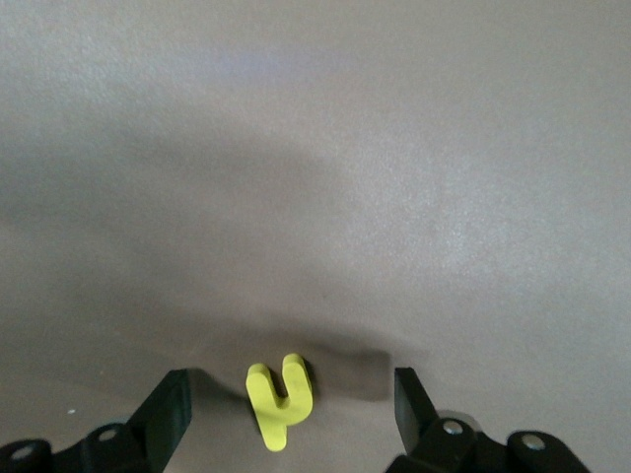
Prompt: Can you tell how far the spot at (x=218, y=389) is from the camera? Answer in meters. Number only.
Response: 0.153

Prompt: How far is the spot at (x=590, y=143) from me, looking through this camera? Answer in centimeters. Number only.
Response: 15.0

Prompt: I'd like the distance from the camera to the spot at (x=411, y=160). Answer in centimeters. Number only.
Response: 14.7

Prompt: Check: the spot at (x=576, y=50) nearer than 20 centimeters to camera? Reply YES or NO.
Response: YES

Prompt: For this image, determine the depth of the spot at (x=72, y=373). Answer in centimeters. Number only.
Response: 14.9

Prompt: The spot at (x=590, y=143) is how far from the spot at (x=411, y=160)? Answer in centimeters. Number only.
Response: 7.3

